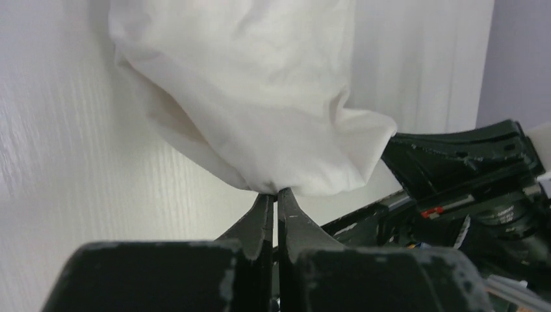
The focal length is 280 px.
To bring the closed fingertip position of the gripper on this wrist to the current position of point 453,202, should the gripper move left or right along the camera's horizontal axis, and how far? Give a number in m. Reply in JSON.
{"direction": "right", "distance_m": 0.160}

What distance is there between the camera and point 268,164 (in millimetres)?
132

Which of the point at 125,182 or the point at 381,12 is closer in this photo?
the point at 125,182

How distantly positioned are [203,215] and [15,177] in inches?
4.89

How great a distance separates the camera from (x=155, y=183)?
21.1cm

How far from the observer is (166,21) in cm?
18.4

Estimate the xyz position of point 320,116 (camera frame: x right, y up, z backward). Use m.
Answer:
(0.041, 0.042, -0.288)

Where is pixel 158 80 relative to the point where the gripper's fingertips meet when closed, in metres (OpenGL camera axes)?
(-0.074, 0.066, -0.025)

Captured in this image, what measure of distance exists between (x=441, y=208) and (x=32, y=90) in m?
0.324

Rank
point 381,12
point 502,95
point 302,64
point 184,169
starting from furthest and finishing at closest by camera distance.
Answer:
point 502,95
point 381,12
point 302,64
point 184,169

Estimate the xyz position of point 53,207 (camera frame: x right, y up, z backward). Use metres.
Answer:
(-0.143, -0.032, -0.176)

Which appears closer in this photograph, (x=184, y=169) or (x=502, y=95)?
(x=184, y=169)

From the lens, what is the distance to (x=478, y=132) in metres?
0.253

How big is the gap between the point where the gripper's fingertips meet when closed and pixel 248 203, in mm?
124

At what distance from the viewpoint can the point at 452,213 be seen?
26.1cm

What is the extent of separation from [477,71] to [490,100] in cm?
10.4

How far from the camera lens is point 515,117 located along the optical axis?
58.2cm

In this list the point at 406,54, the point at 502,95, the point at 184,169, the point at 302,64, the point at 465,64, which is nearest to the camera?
the point at 184,169

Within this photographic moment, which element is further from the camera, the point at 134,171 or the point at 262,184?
the point at 134,171

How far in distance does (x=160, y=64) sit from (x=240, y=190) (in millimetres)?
127

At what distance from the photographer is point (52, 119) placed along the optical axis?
6.60 inches

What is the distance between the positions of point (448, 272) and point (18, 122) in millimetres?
213

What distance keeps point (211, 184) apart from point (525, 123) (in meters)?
0.659

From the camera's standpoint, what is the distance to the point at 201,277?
3.1cm

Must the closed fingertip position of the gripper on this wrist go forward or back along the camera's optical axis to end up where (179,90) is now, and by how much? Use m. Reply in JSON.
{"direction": "forward", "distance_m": 0.024}

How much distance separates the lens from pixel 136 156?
7.87 inches

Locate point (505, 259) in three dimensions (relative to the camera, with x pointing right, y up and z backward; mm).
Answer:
(272, -124, -337)
